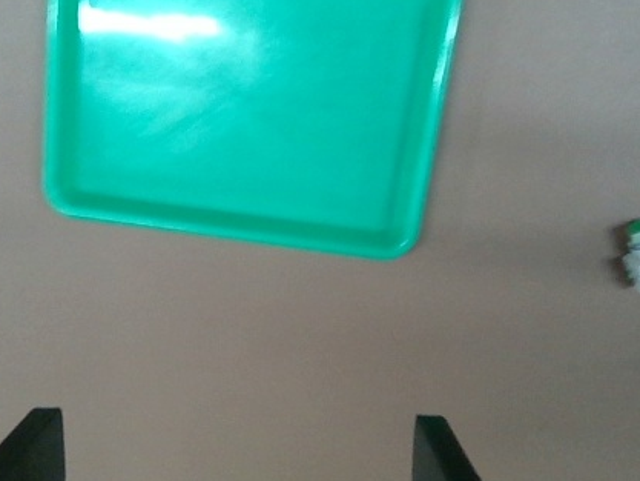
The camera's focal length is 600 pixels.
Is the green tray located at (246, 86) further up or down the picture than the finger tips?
The green tray located at (246, 86) is further up in the picture.
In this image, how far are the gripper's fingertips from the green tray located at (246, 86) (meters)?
My estimate: 0.402 meters.
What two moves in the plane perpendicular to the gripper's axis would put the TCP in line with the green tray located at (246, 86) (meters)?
It's 0.017 meters to the left and 0.150 meters up.
